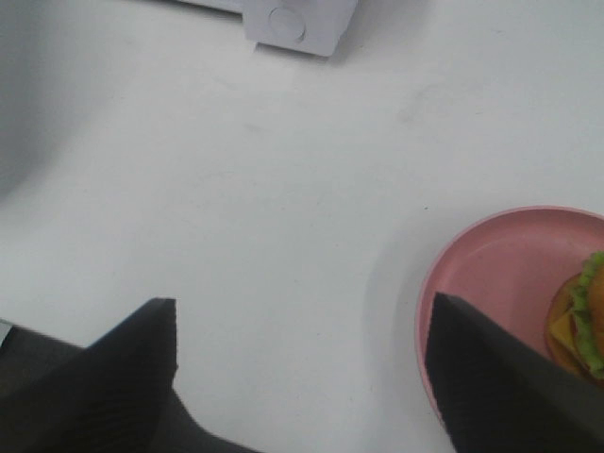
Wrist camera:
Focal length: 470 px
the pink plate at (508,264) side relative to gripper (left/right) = Right.
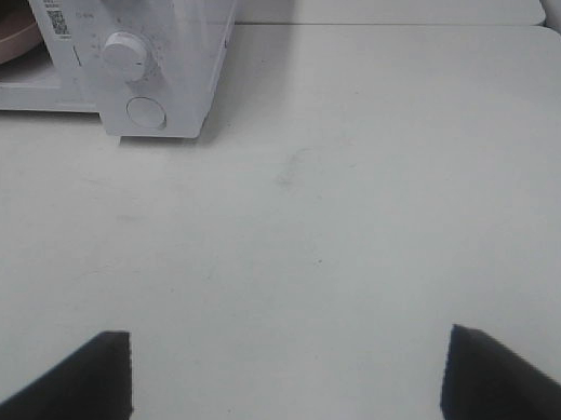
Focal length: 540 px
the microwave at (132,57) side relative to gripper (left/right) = Left.
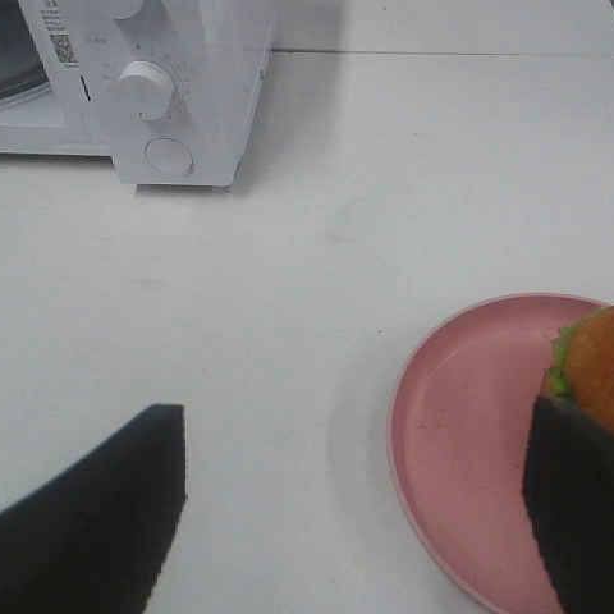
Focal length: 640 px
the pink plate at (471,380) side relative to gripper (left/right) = Right.
